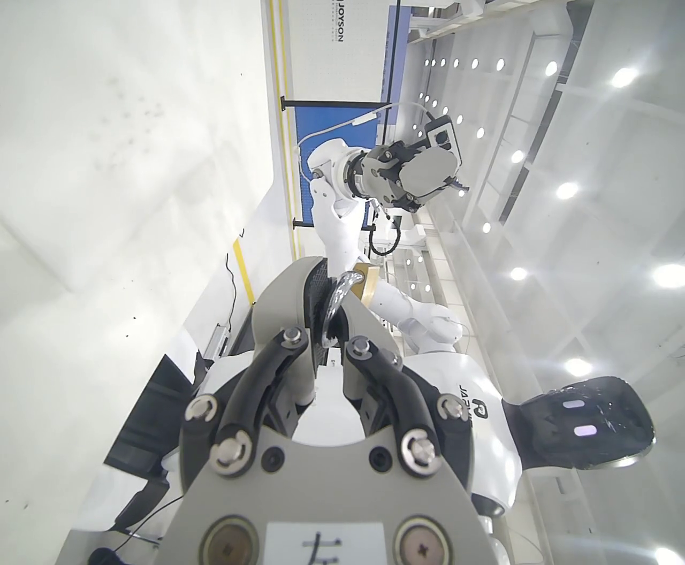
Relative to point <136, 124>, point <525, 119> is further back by 5.52 meters.
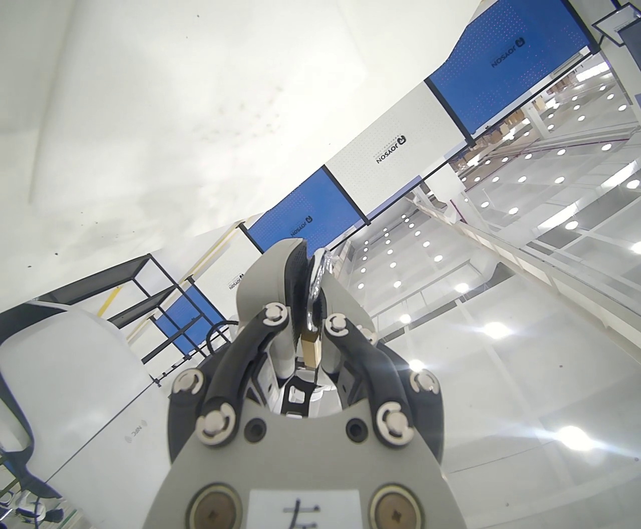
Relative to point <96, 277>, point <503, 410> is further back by 4.38 meters.
